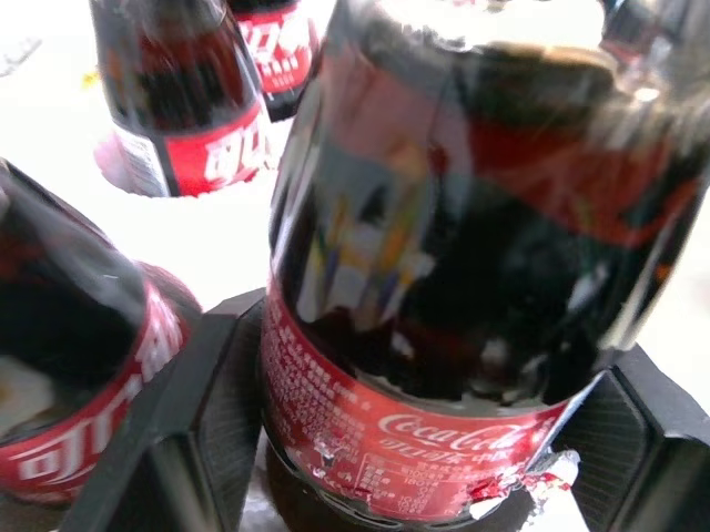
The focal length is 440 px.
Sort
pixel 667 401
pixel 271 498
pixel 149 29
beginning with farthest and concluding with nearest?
pixel 149 29
pixel 271 498
pixel 667 401

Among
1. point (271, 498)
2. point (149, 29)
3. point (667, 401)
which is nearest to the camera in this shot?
point (667, 401)

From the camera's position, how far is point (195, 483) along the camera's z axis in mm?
63

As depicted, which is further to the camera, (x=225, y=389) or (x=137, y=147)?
(x=137, y=147)

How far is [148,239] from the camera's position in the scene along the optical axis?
0.131m

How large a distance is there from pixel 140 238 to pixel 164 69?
0.165ft

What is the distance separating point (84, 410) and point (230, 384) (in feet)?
0.096

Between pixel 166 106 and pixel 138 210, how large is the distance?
33 millimetres

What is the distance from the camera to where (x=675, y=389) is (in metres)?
0.063

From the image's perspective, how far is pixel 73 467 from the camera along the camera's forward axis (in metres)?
0.082

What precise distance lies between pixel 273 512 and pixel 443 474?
0.045 meters

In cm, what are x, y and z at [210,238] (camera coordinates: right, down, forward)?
(-4.5, -1.0, 13.5)

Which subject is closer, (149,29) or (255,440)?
(255,440)

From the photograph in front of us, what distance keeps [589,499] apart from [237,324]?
0.064m

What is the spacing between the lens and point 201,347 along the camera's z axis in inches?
2.84

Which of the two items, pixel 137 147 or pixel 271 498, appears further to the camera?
pixel 137 147

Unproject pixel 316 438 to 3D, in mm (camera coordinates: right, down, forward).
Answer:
(-6, 24, 63)

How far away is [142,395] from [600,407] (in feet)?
0.230

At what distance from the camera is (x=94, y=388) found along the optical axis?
0.076 m

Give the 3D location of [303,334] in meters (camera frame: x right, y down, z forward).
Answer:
(-0.007, 0.009, 0.058)

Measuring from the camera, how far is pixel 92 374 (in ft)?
0.247

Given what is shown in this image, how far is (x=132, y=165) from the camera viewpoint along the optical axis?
143 mm

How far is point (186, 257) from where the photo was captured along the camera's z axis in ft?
0.426
